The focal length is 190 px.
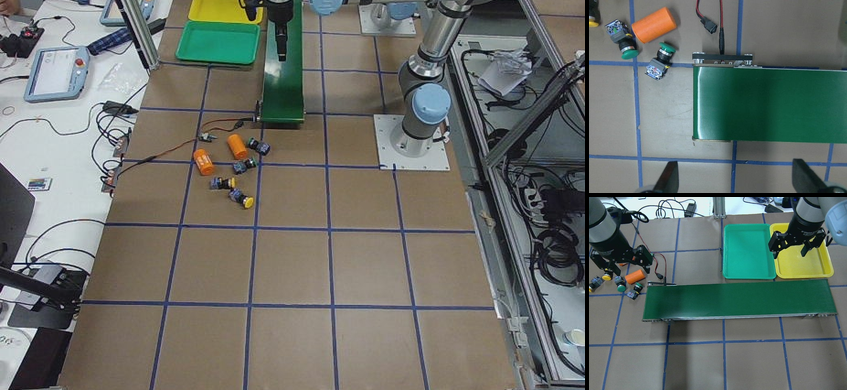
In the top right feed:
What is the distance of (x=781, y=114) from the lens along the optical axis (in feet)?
1.238

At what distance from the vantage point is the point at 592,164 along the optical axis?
1.575 ft

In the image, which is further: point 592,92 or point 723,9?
point 592,92

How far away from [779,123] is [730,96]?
115mm

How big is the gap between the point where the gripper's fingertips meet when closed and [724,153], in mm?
321

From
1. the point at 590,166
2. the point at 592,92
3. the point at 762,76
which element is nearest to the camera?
the point at 762,76

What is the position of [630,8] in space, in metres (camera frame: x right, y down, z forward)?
(-0.197, -0.198, 0.414)

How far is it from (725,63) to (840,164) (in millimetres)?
390

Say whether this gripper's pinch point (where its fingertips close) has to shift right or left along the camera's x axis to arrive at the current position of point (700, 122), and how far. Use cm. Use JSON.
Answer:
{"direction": "left", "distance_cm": 5.0}

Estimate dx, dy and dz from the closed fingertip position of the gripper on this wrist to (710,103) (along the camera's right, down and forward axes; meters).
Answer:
(-0.030, -0.045, 0.214)

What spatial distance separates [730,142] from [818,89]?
231 millimetres

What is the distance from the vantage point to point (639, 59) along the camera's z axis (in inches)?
17.09

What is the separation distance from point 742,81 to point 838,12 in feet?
0.889

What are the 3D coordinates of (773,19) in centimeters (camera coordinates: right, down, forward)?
(11.9, -17.2, 41.1)

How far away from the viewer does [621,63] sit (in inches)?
17.16

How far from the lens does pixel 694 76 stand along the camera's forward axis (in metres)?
0.367

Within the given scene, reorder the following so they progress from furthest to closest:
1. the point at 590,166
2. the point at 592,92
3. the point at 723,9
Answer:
the point at 590,166 > the point at 592,92 > the point at 723,9

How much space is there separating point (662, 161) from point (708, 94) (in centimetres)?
23.5

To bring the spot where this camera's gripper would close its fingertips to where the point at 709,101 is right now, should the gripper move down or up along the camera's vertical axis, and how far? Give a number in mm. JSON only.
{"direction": "up", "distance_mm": 49}

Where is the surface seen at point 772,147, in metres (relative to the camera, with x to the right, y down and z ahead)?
(0.133, 0.126, 0.466)

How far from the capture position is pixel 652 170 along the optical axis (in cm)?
48.1

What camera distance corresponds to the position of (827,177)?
479 mm

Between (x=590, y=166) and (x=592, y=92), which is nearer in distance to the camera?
(x=592, y=92)

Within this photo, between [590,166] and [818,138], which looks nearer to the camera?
[818,138]

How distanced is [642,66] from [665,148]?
0.691ft

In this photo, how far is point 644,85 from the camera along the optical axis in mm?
444

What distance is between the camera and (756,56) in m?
0.425
